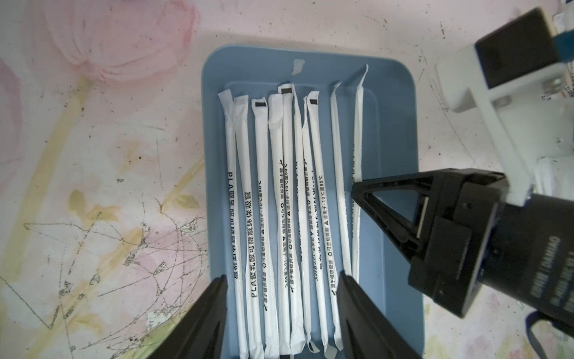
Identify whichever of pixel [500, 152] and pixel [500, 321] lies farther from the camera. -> Pixel [500, 321]
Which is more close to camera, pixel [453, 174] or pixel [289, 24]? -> Pixel [453, 174]
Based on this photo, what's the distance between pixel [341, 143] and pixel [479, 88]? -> About 11.0 cm
